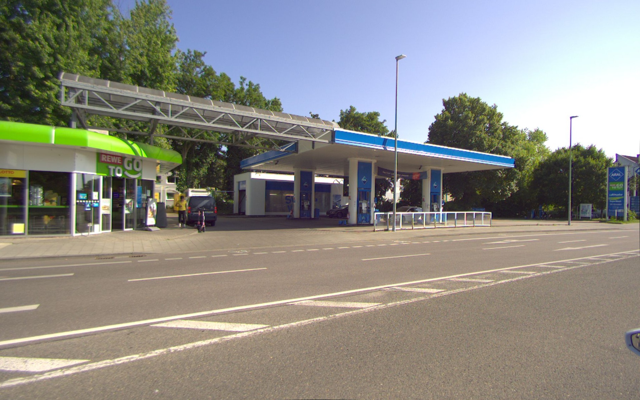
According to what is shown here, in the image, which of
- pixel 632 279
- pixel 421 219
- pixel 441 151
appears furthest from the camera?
pixel 421 219

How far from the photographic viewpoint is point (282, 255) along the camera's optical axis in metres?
9.75

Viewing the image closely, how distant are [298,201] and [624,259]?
2450 centimetres

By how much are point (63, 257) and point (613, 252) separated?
56.5 feet

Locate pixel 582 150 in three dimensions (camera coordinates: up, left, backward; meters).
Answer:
(7.66, -39.76, -50.27)

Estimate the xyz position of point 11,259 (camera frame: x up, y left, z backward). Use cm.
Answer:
(-149, 846, -892)

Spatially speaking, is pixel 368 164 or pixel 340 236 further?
pixel 368 164

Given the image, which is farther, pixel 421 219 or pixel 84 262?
pixel 421 219

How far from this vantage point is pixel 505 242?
1382 centimetres

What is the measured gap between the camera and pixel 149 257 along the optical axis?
30.6 feet

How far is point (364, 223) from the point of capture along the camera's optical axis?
77.6 ft

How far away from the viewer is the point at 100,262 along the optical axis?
8.53 metres

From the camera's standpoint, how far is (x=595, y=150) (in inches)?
1968

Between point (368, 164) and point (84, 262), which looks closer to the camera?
point (84, 262)

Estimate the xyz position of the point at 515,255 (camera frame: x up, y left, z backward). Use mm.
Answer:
(-1552, -5899, -10037)

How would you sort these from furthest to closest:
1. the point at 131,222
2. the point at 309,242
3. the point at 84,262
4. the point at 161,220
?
the point at 161,220, the point at 131,222, the point at 309,242, the point at 84,262

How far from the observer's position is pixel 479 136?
41158mm

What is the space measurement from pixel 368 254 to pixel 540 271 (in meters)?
4.34

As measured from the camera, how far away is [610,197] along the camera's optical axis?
1683 inches

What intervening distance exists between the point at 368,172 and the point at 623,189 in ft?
166

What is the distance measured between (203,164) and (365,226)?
27589 mm

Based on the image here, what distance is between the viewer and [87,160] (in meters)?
13.4

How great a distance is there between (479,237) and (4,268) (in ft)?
57.1
